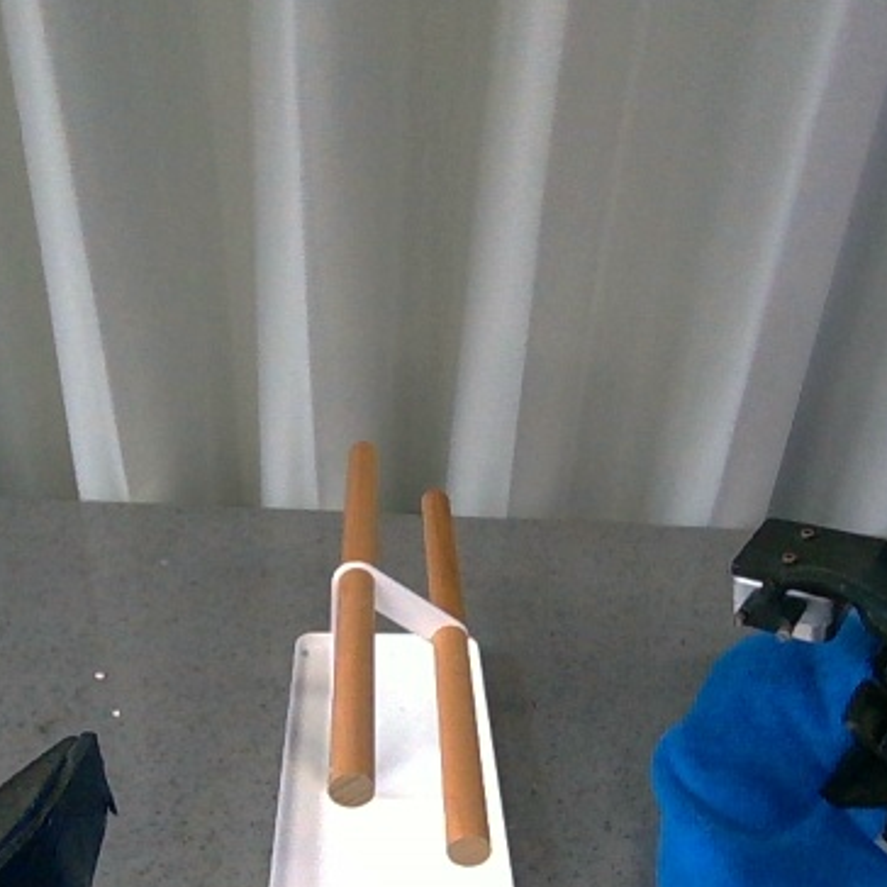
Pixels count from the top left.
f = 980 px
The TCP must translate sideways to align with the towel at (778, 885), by 5.4 inches right.
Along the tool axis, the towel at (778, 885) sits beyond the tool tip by 7.4 inches.
